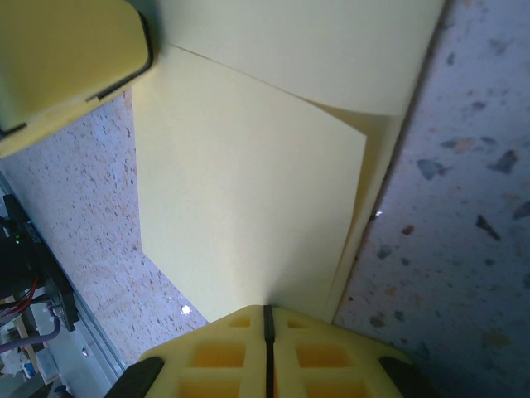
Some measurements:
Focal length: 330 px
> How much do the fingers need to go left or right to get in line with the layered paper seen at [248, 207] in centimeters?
left: 0.6 centimeters
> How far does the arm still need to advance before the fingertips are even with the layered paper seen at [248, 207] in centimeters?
0.9 centimeters
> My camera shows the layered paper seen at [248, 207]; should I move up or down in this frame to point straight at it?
up
